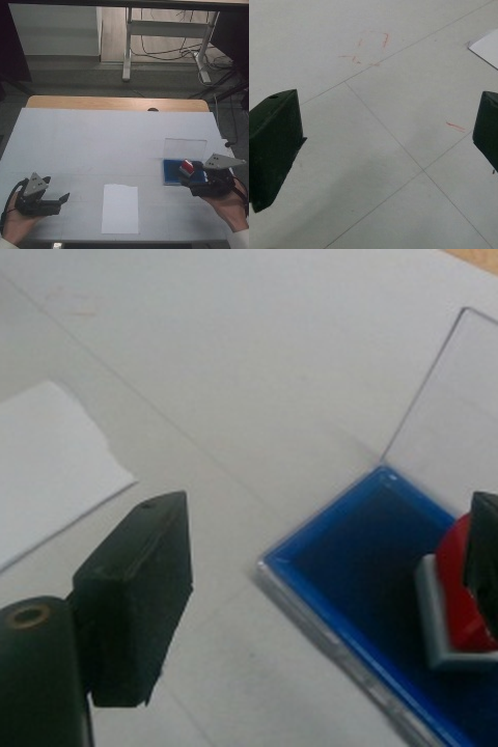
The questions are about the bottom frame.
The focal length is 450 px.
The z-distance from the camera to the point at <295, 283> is 0.362 m.
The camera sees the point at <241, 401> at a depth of 0.283 m.
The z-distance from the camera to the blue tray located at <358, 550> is 0.203 m.
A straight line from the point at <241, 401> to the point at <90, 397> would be 0.095 m long.
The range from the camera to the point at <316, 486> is 0.243 m.
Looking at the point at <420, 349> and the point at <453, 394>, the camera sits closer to the point at <453, 394>.
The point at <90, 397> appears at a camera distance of 0.291 m.
